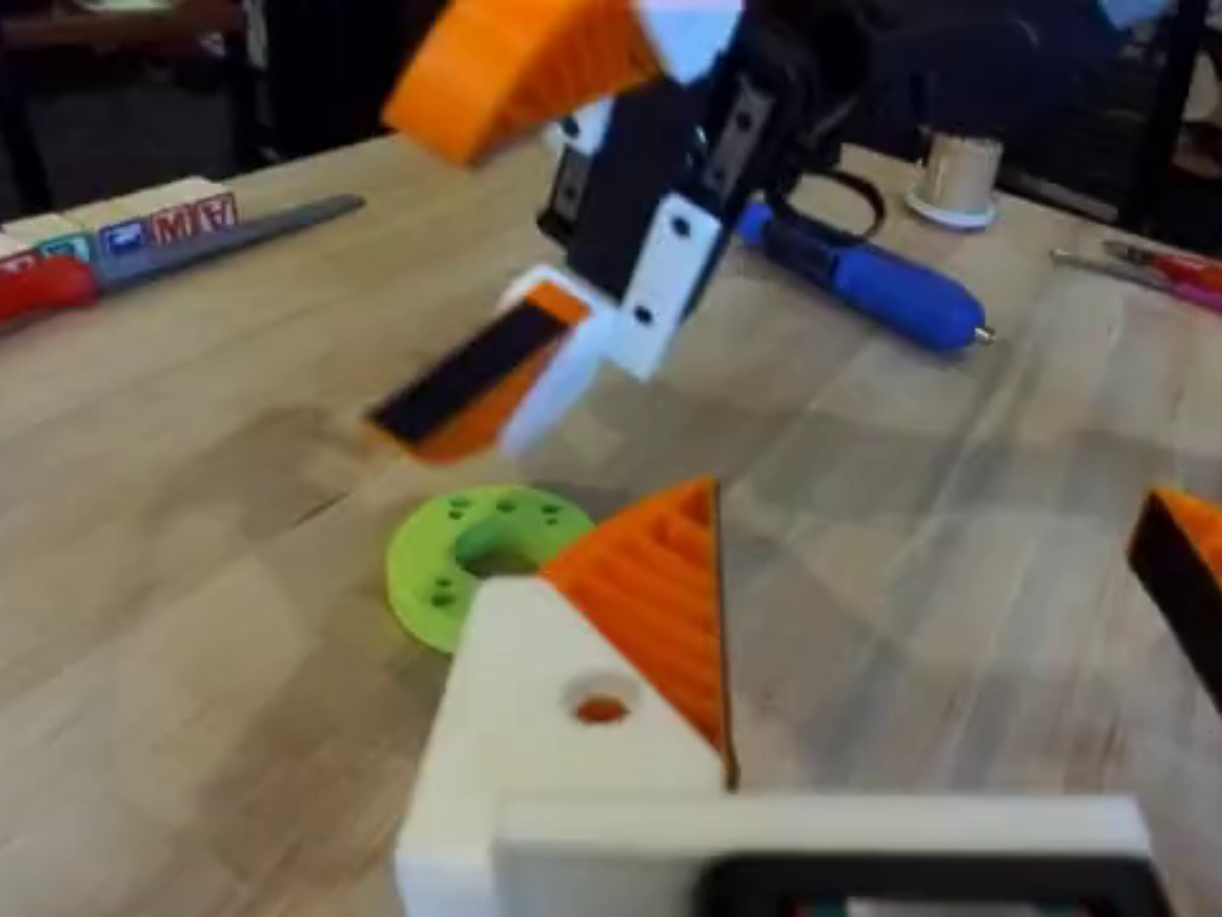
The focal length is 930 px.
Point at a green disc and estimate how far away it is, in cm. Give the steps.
Pixel: (479, 533)
Edges: (397, 615), (535, 490)
Apparent size = sqrt((535 - 397)^2 + (615 - 490)^2) = 186 px
True size ≈ 8.0 cm
Distance from the camera = focal length * true size / apparent size = 930 * 8.0 / 186 = 40.0 cm
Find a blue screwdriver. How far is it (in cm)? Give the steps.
Pixel: (905, 294)
Edges: (853, 305), (881, 248)
Apparent size = sqrt((881 - 853)^2 + (305 - 248)^2) = 64 px
True size ≈ 4.2 cm
Distance from the camera = focal length * true size / apparent size = 930 * 4.2 / 64 = 61.0 cm
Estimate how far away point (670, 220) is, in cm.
27.0
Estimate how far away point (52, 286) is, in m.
0.482
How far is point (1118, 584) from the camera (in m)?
0.455
